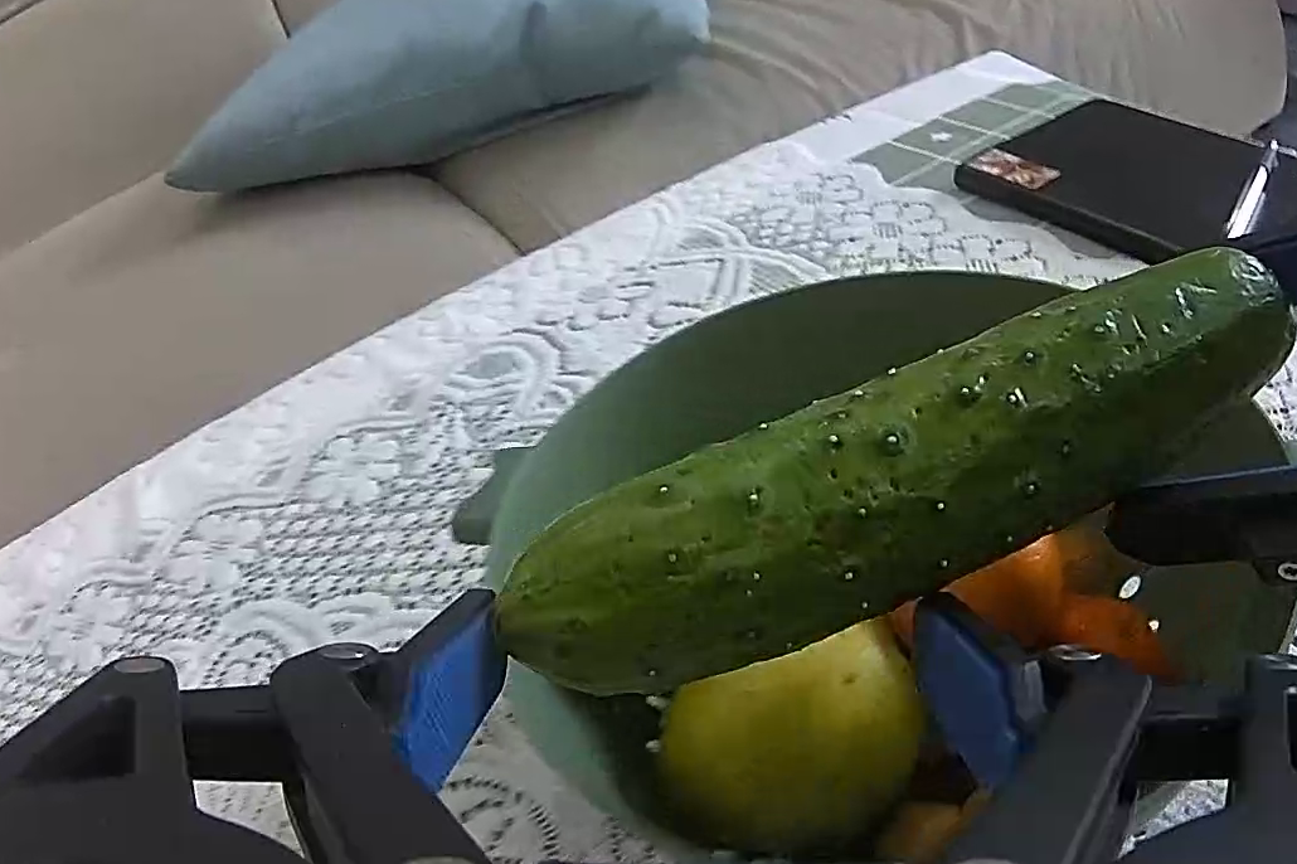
If the robot visits the black notebook first and then the yellow-green fruit at (791, 755), which way does it travel between them, right or left? Format: JSON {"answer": "left"}
Would an on-camera flash light the black notebook less strongly than the yellow-green fruit at (791, 755)? Format: JSON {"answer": "yes"}
If the two objects were actually the same size, which would look smaller in the image, the black notebook or the cucumber? Format: JSON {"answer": "the black notebook"}
If the image were rotated 90 degrees counterclockwise, would the yellow-green fruit at (791, 755) be below or above the black notebook? Format: JSON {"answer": "below"}
